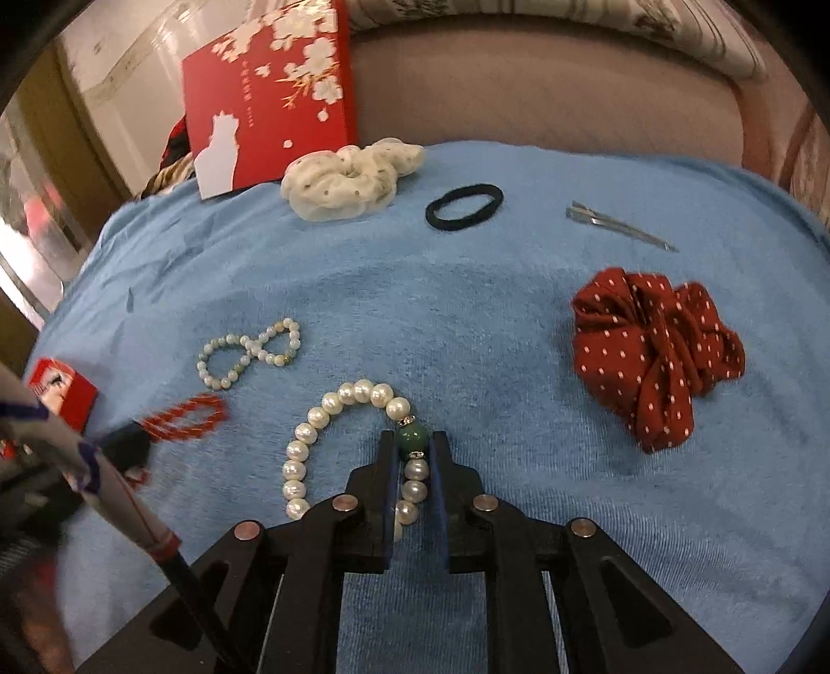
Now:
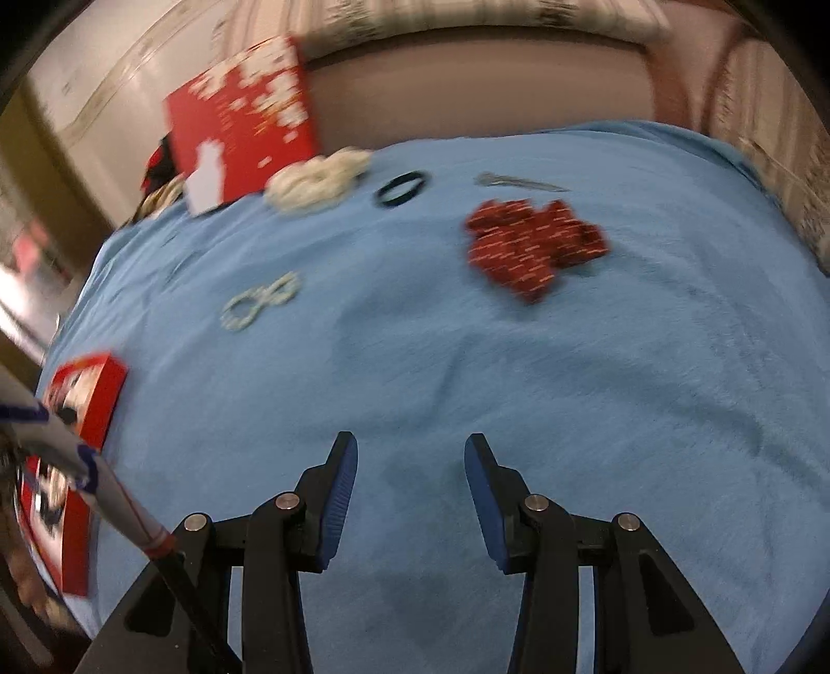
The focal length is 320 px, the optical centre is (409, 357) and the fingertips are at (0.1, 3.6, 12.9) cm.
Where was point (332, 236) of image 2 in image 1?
[357, 269]
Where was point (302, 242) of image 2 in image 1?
[318, 266]
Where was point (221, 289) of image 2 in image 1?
[204, 317]
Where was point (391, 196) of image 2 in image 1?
[447, 215]
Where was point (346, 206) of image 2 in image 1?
[385, 218]
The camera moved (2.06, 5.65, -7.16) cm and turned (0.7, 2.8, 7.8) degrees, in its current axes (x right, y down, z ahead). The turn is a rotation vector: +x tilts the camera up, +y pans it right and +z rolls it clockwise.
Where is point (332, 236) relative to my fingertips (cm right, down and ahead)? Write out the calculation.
Match in image 1: (357, 269)
Lens distortion: too large to triangulate
Depth ~ 24.4 cm
Right of the camera ~ -6.4 cm
Down from the camera ~ -10.0 cm
From the fingertips = (right, down, depth) - fingertips = (-6.4, -10.0, 24.4) - (0.1, 3.6, 12.9) = (-6.5, -13.6, 11.5) cm
Would the fingertips close on that exact spot? no
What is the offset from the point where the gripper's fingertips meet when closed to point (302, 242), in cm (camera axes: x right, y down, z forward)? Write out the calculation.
Match in image 1: (318, 266)
Lens distortion: too large to triangulate
Depth ~ 25.9 cm
Right of the camera ~ -9.5 cm
Down from the camera ~ -10.2 cm
From the fingertips = (right, down, depth) - fingertips = (-9.5, -10.2, 25.9) - (0.1, 3.6, 12.9) = (-9.6, -13.8, 13.0) cm
Would the fingertips close on that exact spot? no
